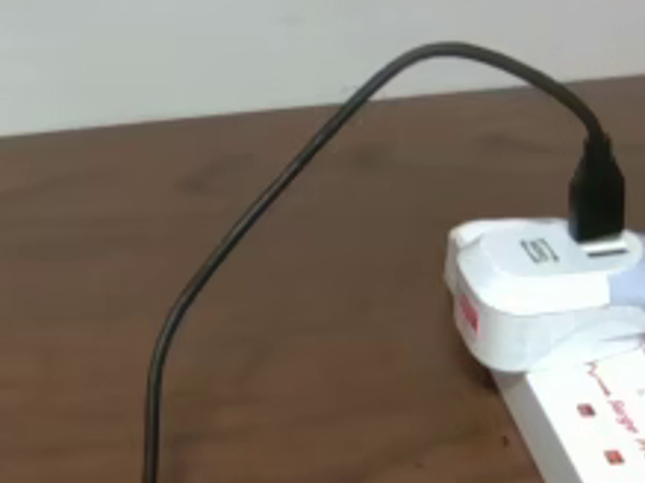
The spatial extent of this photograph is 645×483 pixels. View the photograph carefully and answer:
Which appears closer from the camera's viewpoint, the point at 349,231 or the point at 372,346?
the point at 372,346

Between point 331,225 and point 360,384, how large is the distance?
0.422 ft

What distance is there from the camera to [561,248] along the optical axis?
34.1 cm

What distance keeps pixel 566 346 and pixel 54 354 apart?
20.2 cm

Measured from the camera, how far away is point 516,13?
61.0cm

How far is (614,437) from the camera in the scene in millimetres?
309

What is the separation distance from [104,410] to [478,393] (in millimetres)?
142

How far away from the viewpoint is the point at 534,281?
1.080 feet

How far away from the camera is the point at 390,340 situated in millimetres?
398

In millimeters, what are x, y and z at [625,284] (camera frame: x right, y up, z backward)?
(97, -15, -333)

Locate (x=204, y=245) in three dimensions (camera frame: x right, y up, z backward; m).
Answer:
(-0.059, -0.002, -0.470)

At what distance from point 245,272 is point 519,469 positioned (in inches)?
6.55

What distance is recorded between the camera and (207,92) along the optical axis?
0.601m

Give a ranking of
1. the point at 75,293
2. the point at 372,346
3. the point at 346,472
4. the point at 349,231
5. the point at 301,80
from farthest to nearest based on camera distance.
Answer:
the point at 301,80 → the point at 349,231 → the point at 75,293 → the point at 372,346 → the point at 346,472

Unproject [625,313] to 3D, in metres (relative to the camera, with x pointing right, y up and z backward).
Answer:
(0.098, -0.025, -0.334)

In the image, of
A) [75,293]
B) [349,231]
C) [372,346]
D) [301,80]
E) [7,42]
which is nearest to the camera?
[372,346]

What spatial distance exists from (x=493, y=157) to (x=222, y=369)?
0.229m

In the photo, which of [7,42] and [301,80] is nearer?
[7,42]

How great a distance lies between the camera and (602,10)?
2.026 ft

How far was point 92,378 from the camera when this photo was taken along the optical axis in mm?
377

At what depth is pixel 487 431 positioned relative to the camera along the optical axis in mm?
348

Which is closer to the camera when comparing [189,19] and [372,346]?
[372,346]

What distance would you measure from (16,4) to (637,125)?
35.9cm
